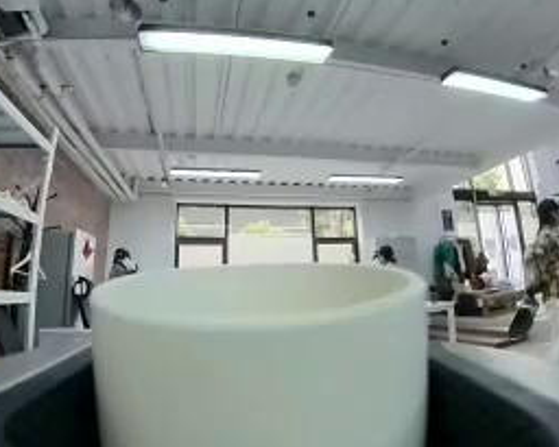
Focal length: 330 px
### Quick one: depth of point <188, 190> in cm?
Approximately 557 centimetres.

### Estimate how far from the lens point <86, 192> is. (in cm)
Approximately 415 centimetres.

### For the log: distance between point <188, 190> and point <86, 192> in cm?
Best guess: 182 centimetres.

### I want the depth gap: how far behind point <62, 153> is point <385, 142> in cm?
by 113 centimetres

### depth of point <492, 341>
(in cm)
421 centimetres.

